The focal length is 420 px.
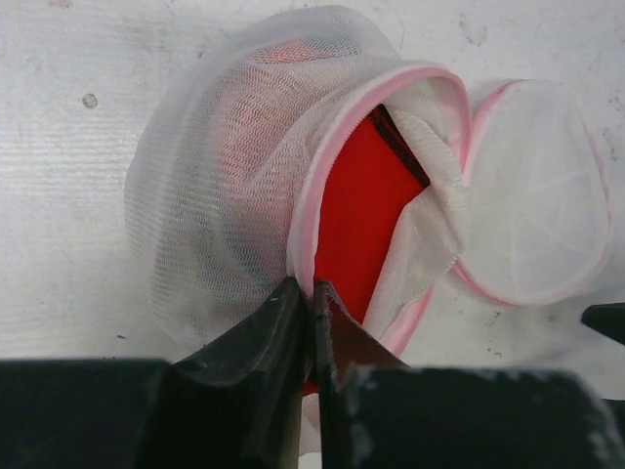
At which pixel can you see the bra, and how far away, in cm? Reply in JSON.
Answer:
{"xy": [360, 224], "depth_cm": 18.9}

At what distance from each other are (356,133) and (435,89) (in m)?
0.039

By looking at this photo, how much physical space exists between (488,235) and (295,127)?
19.0cm

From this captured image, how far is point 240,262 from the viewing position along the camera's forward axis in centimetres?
14.9

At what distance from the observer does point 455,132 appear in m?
0.209

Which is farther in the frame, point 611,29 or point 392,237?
point 611,29

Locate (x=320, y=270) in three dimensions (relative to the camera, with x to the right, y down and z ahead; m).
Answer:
(0.004, 0.015, 0.176)

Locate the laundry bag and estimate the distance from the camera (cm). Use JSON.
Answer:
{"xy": [204, 195], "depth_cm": 14.4}

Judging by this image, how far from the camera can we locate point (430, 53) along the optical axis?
270 mm

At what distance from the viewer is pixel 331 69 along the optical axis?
156 mm

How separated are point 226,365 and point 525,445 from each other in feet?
0.183

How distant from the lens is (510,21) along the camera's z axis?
292 mm

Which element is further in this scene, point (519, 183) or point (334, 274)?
point (519, 183)

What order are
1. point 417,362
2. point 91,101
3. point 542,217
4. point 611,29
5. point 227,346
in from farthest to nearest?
point 611,29, point 542,217, point 417,362, point 91,101, point 227,346

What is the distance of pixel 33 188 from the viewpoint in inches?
7.83

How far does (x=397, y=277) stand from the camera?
0.197m

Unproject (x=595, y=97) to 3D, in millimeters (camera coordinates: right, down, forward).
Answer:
(222, -108, 324)

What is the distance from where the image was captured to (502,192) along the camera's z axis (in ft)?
0.947

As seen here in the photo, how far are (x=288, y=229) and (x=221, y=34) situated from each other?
0.140 metres
